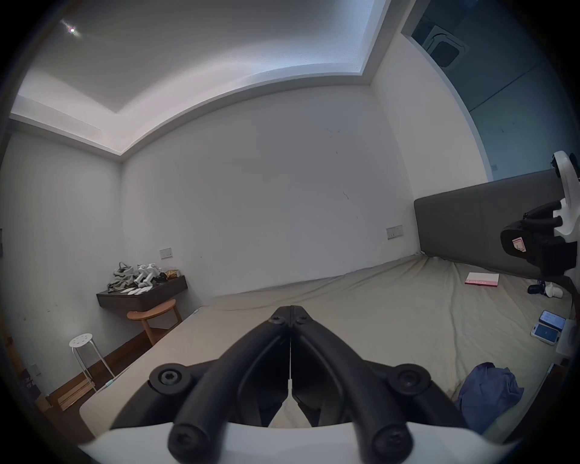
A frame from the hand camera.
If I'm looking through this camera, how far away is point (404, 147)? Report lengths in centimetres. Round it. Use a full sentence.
Point (404, 147) appears at a camera distance of 125 cm.
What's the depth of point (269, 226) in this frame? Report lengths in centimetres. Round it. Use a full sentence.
From where the picture was taken, point (269, 226) is about 140 cm away.
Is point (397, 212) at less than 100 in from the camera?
yes
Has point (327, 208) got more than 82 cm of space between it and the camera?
yes
